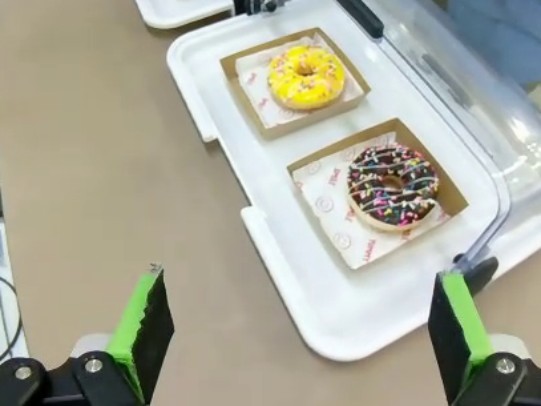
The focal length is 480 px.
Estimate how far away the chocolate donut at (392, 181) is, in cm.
48.0
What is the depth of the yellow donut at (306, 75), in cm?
57.1
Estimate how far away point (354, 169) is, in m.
0.476
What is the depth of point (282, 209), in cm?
48.8
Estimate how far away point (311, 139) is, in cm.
54.0
